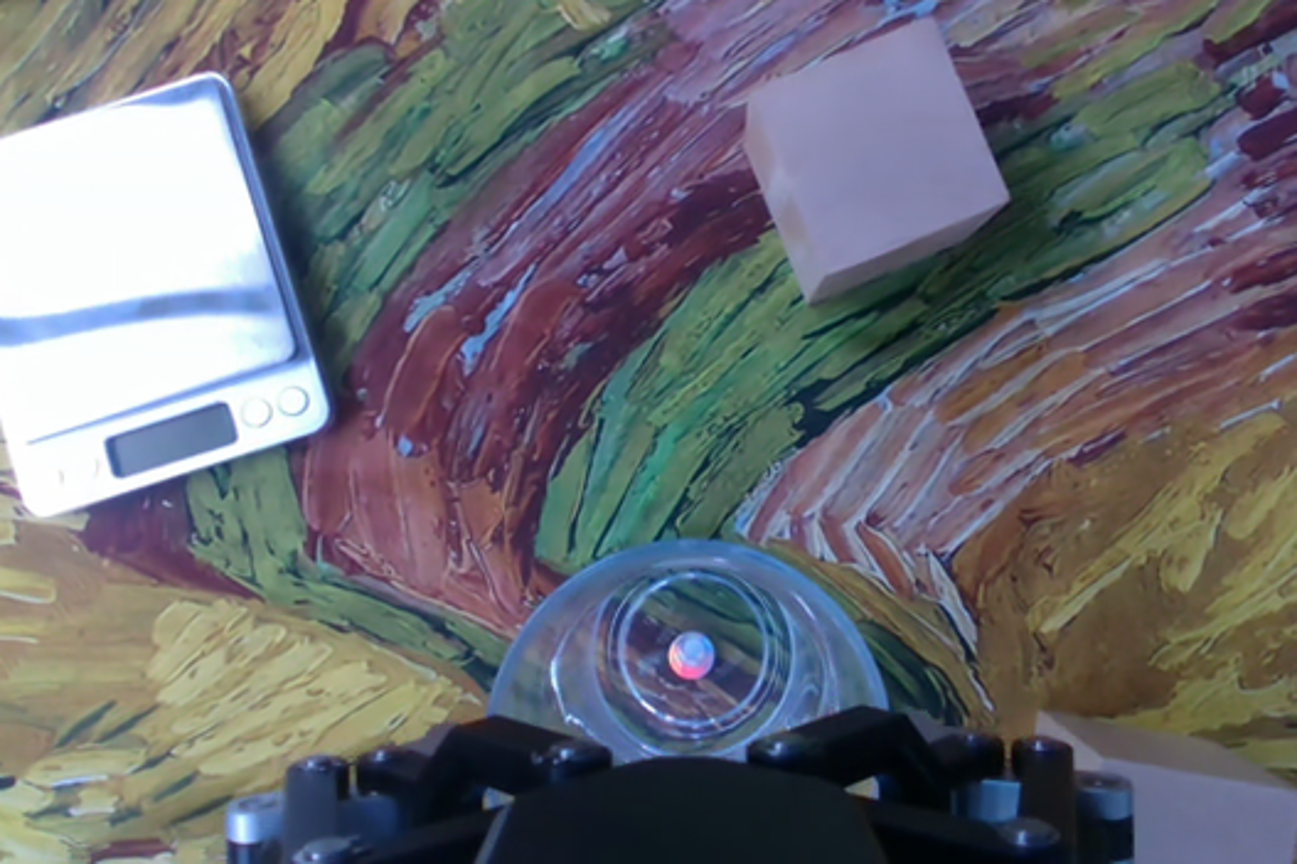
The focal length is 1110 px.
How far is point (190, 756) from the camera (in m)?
0.372
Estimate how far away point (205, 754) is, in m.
0.372
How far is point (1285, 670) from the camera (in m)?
0.370
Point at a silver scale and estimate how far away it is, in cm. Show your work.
Pixel: (146, 350)
Opposite edges: (71, 115), (184, 475)
Apparent size = √((184 − 71)² + (475 − 115)²) = 377 px
Actual size ≈ 12.5 cm
Depth = focal length × actual size ÷ apparent size = 1110 × 12.5 ÷ 377 = 36.8 cm
